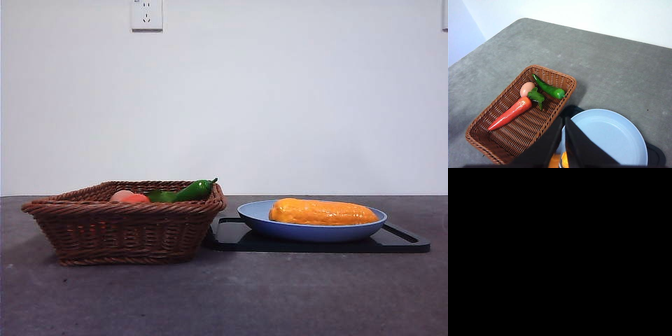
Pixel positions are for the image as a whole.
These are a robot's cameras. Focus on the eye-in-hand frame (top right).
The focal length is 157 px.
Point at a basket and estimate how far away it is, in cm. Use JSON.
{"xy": [553, 71], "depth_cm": 50.3}
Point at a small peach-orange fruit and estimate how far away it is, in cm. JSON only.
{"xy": [527, 88], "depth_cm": 48.4}
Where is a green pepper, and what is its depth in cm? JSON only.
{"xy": [547, 88], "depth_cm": 48.3}
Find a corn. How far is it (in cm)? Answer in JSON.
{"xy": [563, 162], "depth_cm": 35.6}
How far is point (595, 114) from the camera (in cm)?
42.8
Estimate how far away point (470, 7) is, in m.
1.18
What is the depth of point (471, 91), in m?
0.59
